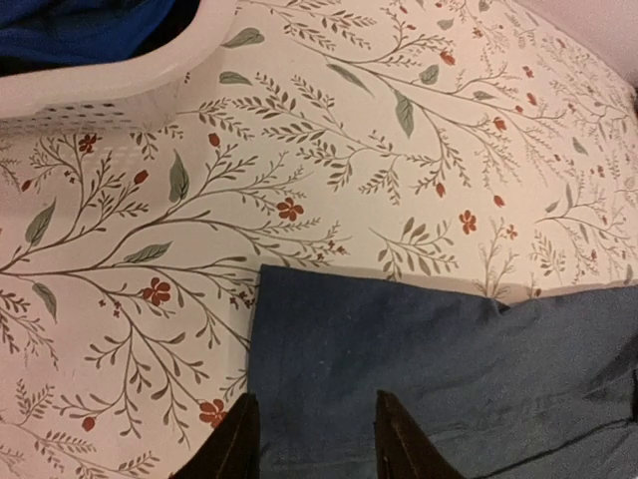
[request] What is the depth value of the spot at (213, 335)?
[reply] From where the picture was taken, the spot at (213, 335) is about 0.177 meters away.
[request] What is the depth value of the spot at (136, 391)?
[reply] From where the picture was taken, the spot at (136, 391) is about 0.160 meters away.
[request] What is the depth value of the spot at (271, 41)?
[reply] From where the picture was taken, the spot at (271, 41) is about 0.221 meters away.
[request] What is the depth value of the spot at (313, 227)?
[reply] From where the picture was taken, the spot at (313, 227) is about 0.201 meters away.
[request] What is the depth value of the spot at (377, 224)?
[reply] From where the picture was taken, the spot at (377, 224) is about 0.211 meters away.
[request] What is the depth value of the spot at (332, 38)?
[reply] From where the picture was taken, the spot at (332, 38) is about 0.234 meters away.
